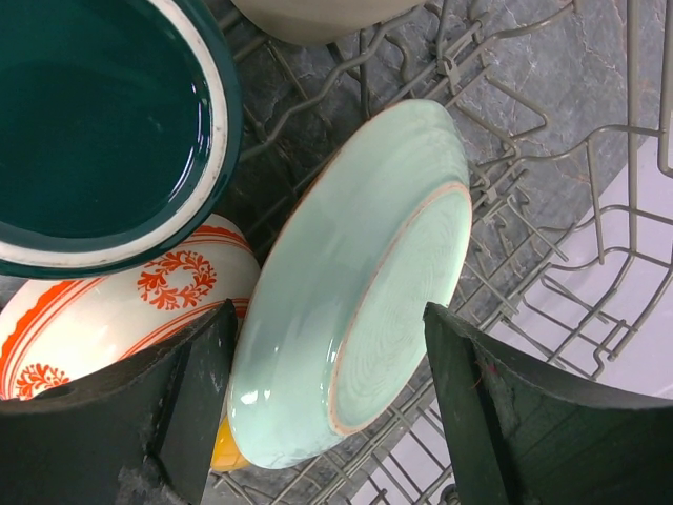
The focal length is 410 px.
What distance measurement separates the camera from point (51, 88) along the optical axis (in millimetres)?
84

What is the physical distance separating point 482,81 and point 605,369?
12.20 inches

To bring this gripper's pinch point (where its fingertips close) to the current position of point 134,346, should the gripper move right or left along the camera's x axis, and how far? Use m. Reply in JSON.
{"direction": "left", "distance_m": 0.064}

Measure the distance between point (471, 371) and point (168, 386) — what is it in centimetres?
6.9

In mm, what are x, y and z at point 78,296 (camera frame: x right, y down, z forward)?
(-82, 14, 130)

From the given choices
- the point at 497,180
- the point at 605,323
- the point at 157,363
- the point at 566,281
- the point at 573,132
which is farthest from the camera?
the point at 566,281

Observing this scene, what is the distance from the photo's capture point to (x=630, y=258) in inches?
14.96

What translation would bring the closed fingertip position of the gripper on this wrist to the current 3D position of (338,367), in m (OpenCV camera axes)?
(0.003, 0.023, 0.010)

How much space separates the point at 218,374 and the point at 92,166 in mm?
68

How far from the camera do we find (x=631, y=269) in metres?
0.422

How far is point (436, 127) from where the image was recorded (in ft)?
0.574

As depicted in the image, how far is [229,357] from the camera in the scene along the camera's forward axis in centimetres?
13.8

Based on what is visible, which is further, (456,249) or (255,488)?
(255,488)

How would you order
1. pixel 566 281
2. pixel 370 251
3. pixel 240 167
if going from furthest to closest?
pixel 566 281 > pixel 240 167 > pixel 370 251

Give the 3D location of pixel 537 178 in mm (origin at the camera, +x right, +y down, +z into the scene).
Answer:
(173, -64, 347)

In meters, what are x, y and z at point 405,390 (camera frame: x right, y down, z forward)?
(0.065, 0.126, 0.377)

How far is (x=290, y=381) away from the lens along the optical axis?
147 millimetres

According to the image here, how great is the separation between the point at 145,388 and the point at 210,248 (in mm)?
84

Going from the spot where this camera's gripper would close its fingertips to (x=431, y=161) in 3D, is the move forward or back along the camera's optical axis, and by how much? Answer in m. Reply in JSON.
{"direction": "forward", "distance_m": 0.020}

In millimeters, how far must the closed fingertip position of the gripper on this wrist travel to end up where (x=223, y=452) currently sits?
82

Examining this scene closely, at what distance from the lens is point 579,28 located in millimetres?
300

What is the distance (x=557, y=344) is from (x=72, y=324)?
402 millimetres

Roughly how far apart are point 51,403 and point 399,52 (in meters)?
0.230

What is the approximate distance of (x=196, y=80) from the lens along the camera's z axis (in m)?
0.096

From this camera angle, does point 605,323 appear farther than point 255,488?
Yes

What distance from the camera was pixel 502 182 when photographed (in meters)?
0.321

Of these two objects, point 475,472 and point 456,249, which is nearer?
point 475,472
